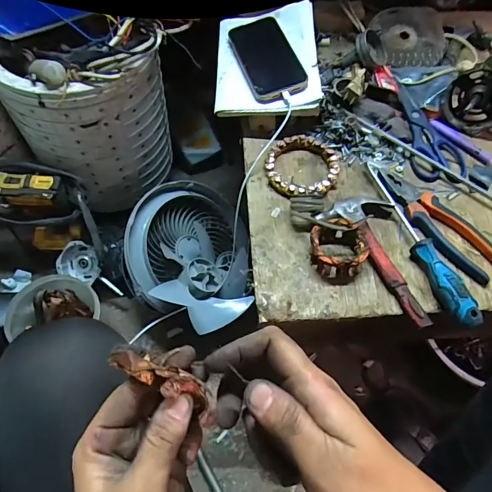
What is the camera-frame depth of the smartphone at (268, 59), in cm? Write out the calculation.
Opposite edges: (253, 21), (291, 95)
True span across the line of sight ≈ 12.2 cm
Span in the image = √((291 − 253)² + (95 − 21)²) = 83 px
Focal length ≈ 400 px
Distance from the camera = focal length × true span ÷ span in the image = 400 × 12.2 ÷ 83 = 58.8 cm
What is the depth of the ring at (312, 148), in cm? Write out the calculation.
Opposite edges: (264, 167), (340, 167)
True span across the line of sight ≈ 10.6 cm
Span in the image = 340 − 264 = 76 px
Distance from the camera = focal length × true span ÷ span in the image = 400 × 10.6 ÷ 76 = 55.8 cm
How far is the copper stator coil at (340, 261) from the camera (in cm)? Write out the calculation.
Opposite edges: (337, 230), (337, 284)
True span across the line of sight ≈ 6.5 cm
Span in the image = 284 − 230 = 54 px
Distance from the camera = focal length × true span ÷ span in the image = 400 × 6.5 ÷ 54 = 48.1 cm
